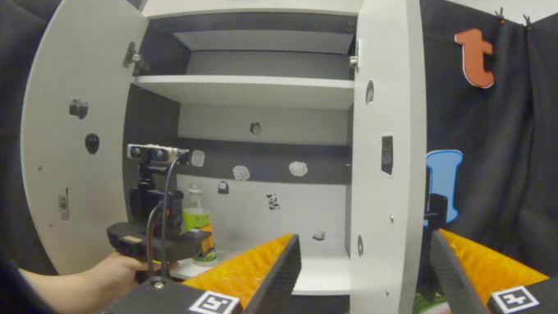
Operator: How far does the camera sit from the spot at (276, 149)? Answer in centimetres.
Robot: 72.7
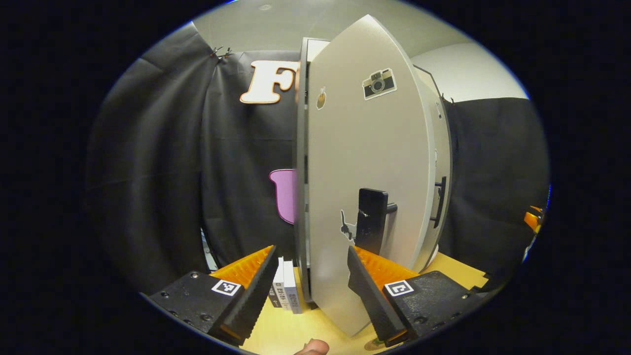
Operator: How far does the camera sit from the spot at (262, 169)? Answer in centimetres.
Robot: 65.8
